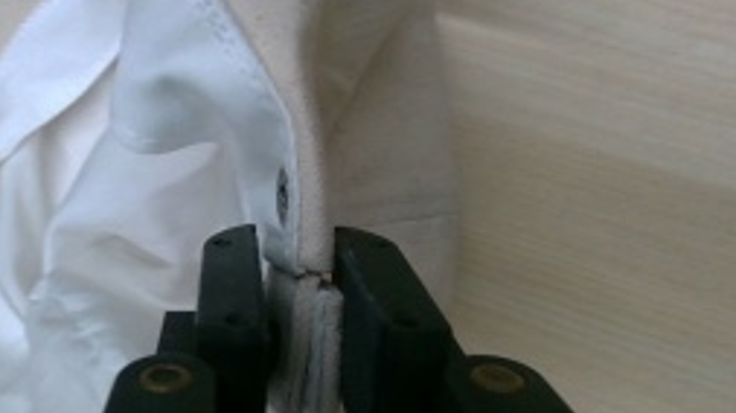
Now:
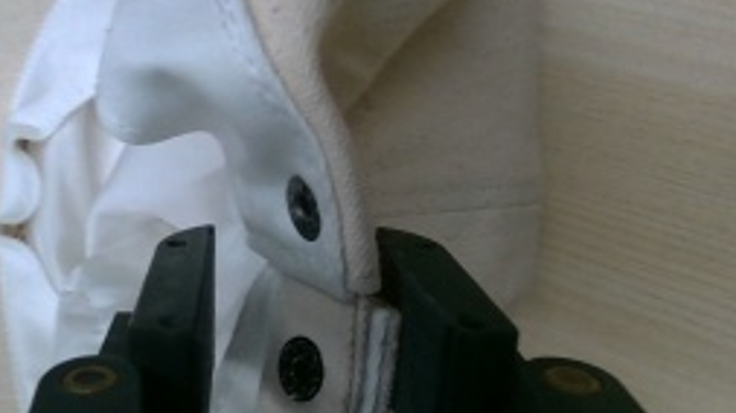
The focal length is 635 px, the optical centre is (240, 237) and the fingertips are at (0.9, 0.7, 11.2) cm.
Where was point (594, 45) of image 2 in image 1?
[467, 96]
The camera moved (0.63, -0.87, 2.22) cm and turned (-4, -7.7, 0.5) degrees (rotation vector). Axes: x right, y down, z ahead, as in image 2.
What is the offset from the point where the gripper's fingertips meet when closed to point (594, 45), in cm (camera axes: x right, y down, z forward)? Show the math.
In image 1: (467, 96)
Lens distortion: small, but the parallax is too slight for a reliable depth
Estimated depth ≈ 15.0 cm
Right of the camera ≈ 8.5 cm
Down from the camera ≈ -4.6 cm
Offset = (right, down, depth) - fingertips = (8.5, -4.6, 15.0) - (0.9, 0.7, 11.2) = (7.6, -5.3, 3.8) cm
Would the fingertips close on that exact spot? no
